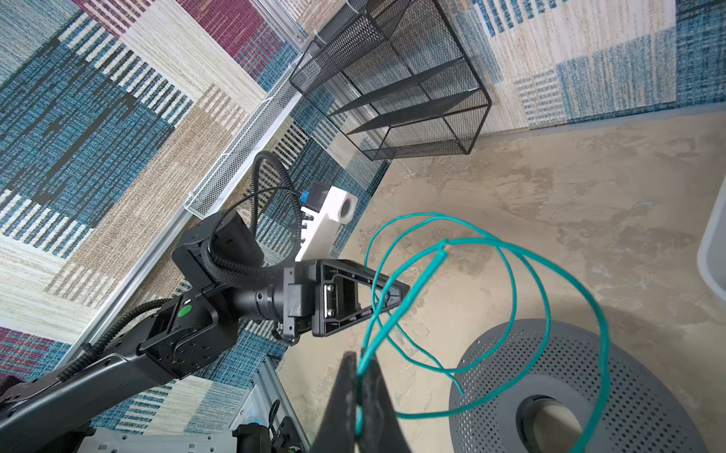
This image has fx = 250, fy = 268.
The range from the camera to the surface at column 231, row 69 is 63 centimetres.
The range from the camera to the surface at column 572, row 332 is 27 centimetres.
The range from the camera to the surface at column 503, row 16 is 42 centimetres.
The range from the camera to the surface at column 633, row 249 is 32 centimetres.
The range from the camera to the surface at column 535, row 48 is 43 centimetres.
